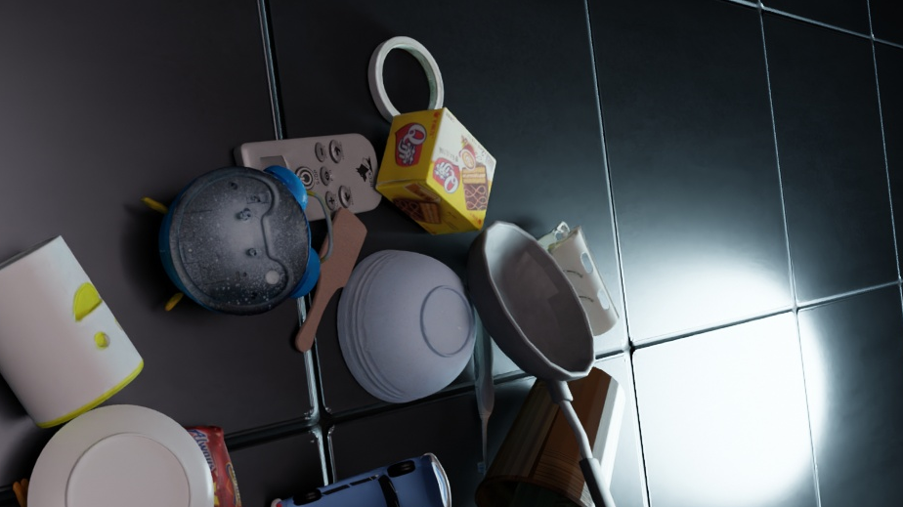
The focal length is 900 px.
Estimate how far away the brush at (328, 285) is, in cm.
81.3
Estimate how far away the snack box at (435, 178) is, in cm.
87.9
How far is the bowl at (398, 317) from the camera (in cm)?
85.4
